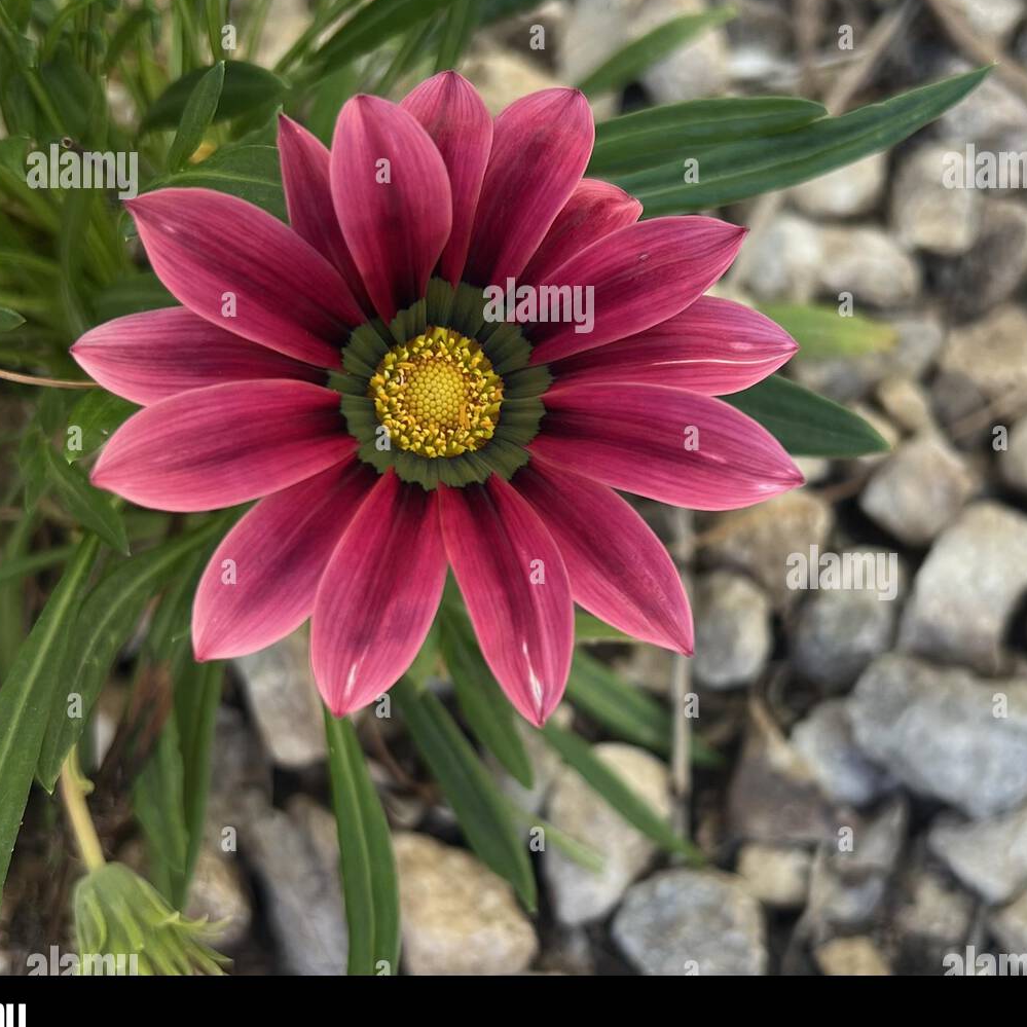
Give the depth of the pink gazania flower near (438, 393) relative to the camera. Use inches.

approx. 8.2 in

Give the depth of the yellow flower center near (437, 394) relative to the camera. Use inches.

approx. 8.2 in

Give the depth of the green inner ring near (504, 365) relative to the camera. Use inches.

approx. 8.4 in

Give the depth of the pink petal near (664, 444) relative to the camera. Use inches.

approx. 7.9 in

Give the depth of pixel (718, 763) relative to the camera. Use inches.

approx. 11.9 in

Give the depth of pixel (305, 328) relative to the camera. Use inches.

approx. 8.0 in

